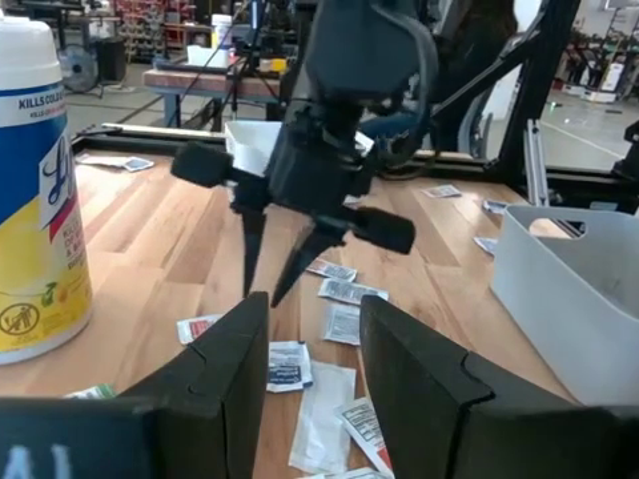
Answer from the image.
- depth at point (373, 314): 96 mm
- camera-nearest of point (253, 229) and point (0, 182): point (0, 182)
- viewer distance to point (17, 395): 259 mm
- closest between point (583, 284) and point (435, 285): point (583, 284)
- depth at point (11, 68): 215 mm
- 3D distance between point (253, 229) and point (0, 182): 163 mm
